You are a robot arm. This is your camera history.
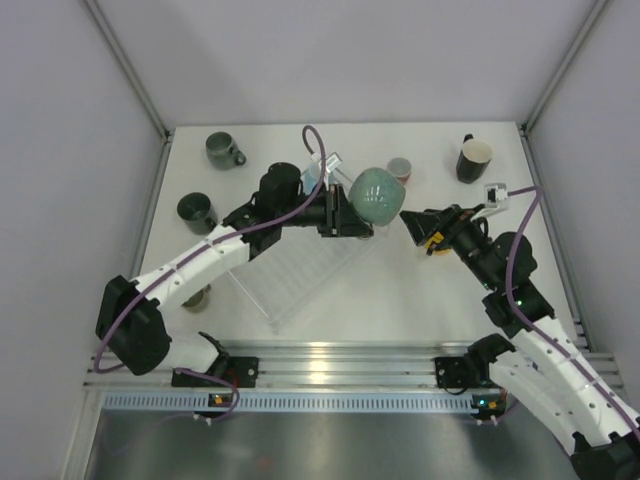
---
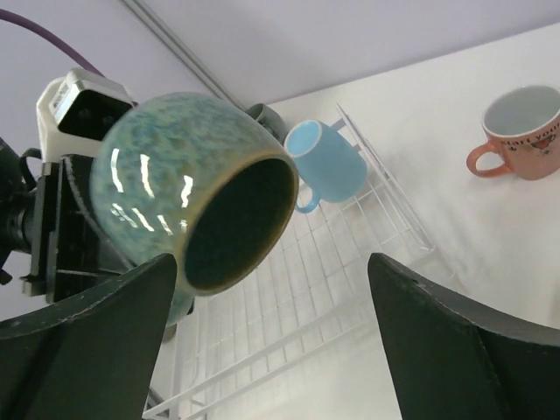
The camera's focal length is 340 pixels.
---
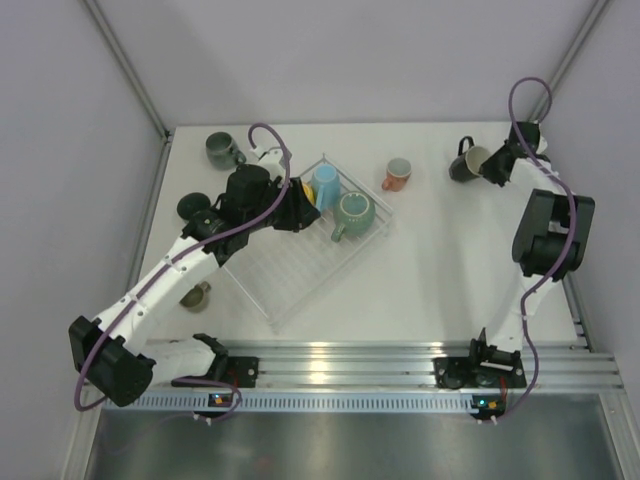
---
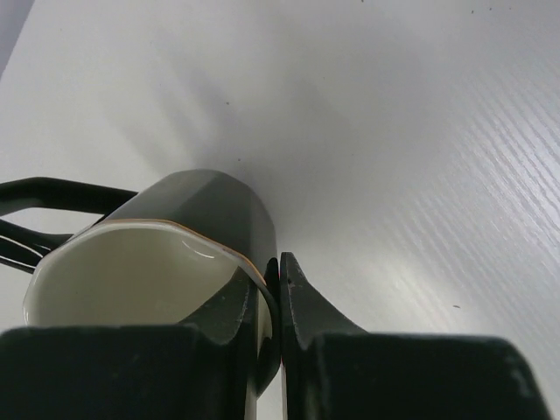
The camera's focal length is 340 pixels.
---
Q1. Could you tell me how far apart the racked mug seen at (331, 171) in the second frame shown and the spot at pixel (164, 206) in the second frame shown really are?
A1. 12.3 in

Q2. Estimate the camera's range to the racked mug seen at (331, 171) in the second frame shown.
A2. 17.2 in

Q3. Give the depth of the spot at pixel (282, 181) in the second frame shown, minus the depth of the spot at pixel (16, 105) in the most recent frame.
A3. -3.2 in

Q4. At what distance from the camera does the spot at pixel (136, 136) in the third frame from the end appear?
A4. 6.2 in

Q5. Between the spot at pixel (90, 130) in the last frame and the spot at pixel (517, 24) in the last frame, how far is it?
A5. 10.6 in

